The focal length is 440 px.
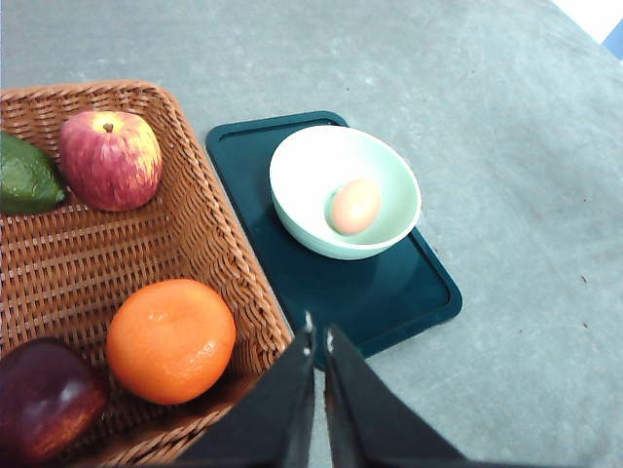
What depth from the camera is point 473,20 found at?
0.767 metres

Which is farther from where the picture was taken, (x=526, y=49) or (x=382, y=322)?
(x=526, y=49)

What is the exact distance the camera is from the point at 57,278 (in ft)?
1.053

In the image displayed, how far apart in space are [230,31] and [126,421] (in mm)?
468

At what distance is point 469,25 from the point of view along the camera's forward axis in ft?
2.462

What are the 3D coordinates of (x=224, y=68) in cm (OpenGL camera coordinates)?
(-11.7, 19.3, -52.1)

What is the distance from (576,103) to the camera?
0.697m

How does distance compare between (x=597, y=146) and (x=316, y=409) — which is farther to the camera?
(x=597, y=146)

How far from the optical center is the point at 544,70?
28.87 inches

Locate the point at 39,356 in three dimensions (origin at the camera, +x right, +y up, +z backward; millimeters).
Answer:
(-153, -66, -239)

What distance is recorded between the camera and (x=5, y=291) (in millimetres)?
306

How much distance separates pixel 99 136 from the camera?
1.028ft

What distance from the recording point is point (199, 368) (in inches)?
10.33

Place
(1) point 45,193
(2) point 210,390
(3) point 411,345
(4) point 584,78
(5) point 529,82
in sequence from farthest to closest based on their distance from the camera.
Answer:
(4) point 584,78 → (5) point 529,82 → (3) point 411,345 → (1) point 45,193 → (2) point 210,390

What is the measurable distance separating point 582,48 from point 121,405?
0.933m

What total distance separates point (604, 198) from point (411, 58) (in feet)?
1.062

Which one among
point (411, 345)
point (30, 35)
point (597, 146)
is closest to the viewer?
point (411, 345)

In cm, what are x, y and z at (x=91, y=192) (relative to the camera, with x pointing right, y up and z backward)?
(-17.0, 3.0, -32.5)

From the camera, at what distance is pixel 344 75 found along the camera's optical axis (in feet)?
1.893

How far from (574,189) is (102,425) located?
57.3 centimetres

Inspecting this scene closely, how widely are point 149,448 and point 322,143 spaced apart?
293 millimetres

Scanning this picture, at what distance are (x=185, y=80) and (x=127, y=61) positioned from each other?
6.3 centimetres

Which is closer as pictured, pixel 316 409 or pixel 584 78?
pixel 316 409
